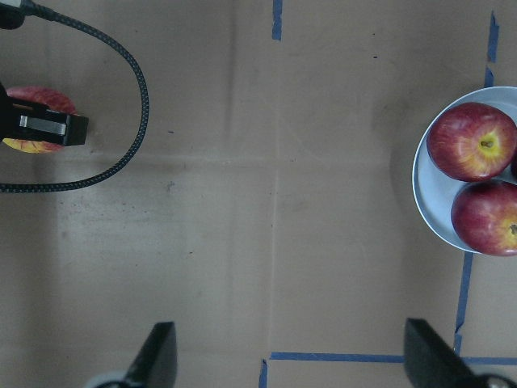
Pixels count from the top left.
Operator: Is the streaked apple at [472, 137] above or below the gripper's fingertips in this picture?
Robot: above
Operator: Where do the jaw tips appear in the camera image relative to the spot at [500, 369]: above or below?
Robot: above
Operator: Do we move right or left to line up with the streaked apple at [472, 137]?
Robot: right
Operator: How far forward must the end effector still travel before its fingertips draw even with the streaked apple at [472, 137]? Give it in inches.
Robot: 8.1 inches
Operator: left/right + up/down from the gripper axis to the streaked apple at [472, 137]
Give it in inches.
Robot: right: 7.4 inches, up: 3.6 inches
